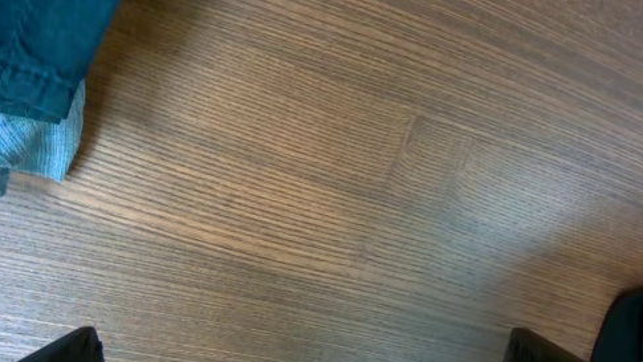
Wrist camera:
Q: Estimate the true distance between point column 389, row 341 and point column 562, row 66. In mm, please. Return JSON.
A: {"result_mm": 182}
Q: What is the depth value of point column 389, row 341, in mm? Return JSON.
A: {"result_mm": 245}
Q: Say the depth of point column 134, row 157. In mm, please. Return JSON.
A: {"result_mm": 198}
